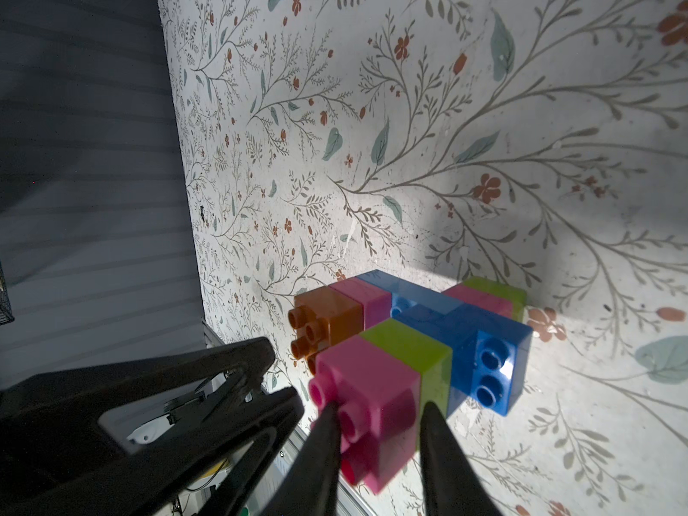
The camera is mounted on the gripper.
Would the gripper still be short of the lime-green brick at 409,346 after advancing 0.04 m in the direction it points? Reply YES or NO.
NO.
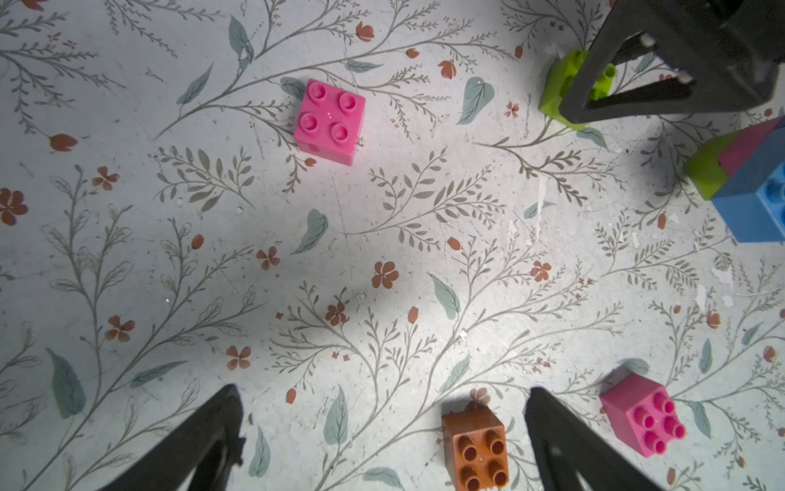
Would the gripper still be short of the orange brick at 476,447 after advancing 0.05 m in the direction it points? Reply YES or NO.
NO.
